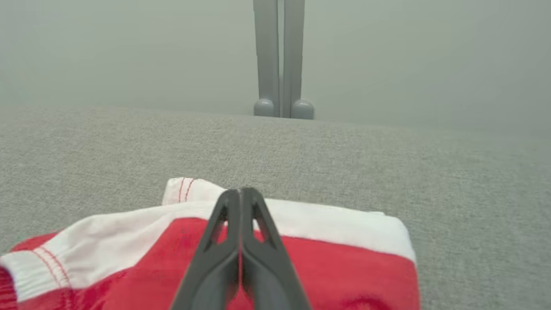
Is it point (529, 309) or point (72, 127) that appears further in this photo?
point (72, 127)

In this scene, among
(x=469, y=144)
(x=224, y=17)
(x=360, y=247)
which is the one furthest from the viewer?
(x=224, y=17)

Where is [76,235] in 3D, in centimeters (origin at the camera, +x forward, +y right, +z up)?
(12.5, -7.9, -3.2)

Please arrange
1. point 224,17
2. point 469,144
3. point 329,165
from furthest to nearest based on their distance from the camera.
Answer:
point 224,17, point 469,144, point 329,165

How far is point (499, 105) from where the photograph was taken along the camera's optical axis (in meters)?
0.57

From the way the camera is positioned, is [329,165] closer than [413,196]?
No

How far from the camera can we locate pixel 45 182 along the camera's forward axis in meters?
0.24

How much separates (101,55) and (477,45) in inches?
25.10

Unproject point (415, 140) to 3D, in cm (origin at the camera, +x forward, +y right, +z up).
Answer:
(29.9, 11.3, 1.1)

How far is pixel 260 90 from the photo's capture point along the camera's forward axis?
2.069 ft

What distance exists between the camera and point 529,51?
52.0 centimetres

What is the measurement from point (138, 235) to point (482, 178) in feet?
0.74

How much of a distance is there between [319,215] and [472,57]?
1.623 ft

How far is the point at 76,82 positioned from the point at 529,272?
0.78 meters

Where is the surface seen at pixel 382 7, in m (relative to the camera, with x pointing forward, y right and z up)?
(0.522, 0.151, 0.209)

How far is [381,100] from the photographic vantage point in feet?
1.97

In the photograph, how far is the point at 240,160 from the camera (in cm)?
26.2

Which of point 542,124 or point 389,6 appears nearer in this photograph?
point 389,6

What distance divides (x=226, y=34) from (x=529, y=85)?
462 mm

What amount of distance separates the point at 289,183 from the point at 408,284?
4.44 inches

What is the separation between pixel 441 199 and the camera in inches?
8.96

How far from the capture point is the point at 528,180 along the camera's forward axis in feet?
0.81

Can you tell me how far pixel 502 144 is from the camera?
289 mm
